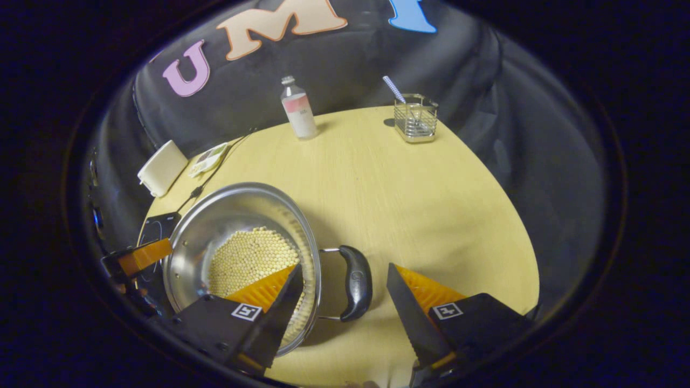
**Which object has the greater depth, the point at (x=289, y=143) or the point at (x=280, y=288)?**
the point at (x=289, y=143)

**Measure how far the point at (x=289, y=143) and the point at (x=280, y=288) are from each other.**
0.410 metres

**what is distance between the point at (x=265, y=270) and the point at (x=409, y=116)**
0.389 metres

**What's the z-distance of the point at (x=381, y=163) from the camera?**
0.312 metres

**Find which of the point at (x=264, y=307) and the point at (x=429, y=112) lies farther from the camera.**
the point at (x=429, y=112)

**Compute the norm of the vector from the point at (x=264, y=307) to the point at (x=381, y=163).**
0.303 metres

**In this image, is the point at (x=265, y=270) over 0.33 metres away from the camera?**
no

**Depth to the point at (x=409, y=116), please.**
0.290 metres

